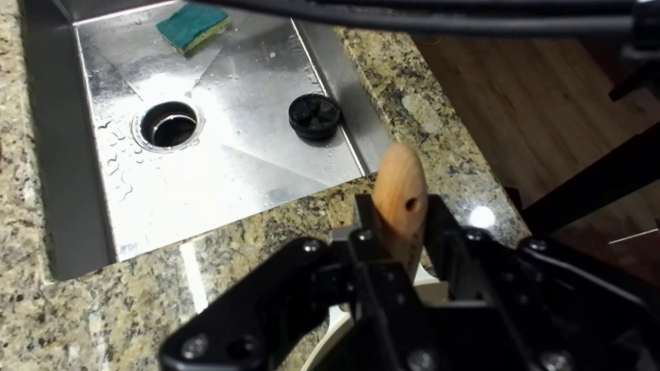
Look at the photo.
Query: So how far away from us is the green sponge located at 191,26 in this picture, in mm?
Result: Roughly 677 mm.
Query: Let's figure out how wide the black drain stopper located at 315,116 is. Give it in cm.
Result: Probably around 8.7 cm.
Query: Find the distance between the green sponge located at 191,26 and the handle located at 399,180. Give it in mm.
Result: It's about 659 mm.
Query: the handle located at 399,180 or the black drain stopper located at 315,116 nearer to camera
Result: It's the handle.
